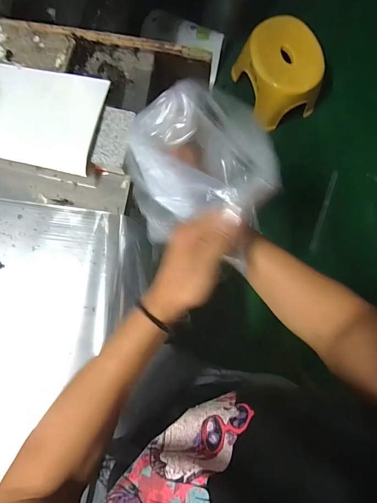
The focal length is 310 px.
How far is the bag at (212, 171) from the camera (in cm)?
38.1
